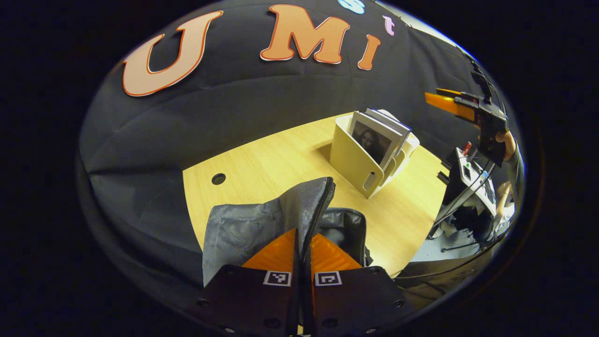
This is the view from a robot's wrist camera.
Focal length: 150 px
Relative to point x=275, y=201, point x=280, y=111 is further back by 19.3 centimetres.
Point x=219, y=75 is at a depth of 31.8 centimetres.
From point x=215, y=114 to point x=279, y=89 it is 26.1 centimetres.
